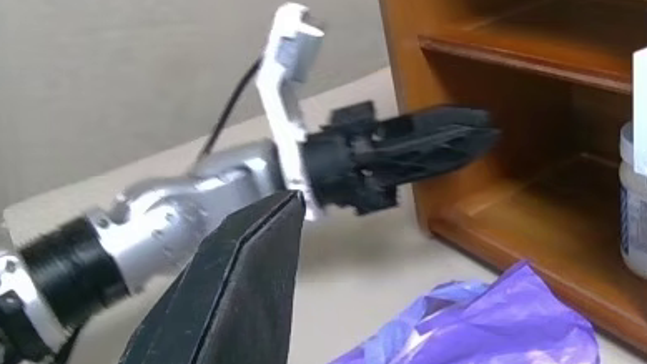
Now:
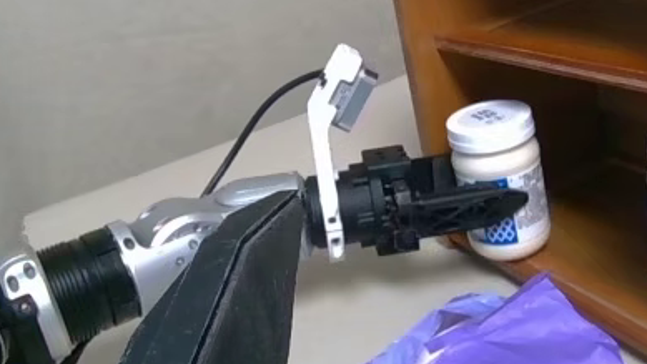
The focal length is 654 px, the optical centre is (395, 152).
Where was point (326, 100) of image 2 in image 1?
moved
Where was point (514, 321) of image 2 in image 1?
[497, 305]
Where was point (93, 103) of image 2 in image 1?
[70, 96]
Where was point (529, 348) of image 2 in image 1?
[511, 329]
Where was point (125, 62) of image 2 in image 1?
[102, 54]
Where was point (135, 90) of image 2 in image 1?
[112, 83]
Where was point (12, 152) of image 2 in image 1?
out of view
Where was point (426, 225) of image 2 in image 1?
moved
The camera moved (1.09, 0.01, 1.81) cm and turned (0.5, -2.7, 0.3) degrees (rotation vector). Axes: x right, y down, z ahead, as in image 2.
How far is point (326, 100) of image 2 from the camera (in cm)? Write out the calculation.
Same point in image 1: it moved, so can't triangulate
Depth ≈ 38.6 cm
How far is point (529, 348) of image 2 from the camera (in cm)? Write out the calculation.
Same point in image 1: (511, 329)
Lens distortion: small
Corrected for the turn = (511, 329) rotated by (-0.5, 2.7, -0.3) degrees = (544, 336)
Parallax in x = 544 - 529 = 15 px
Pixels from centre = 544 - 395 = 149 px
Depth = (focal length · move right - pixels from centre · move ahead) / parallax = (654 · 1.09 - 149 · 1.81) / 15 = (712.86 - 269.69) / 15 = 443.17 / 15 = 29.5 cm
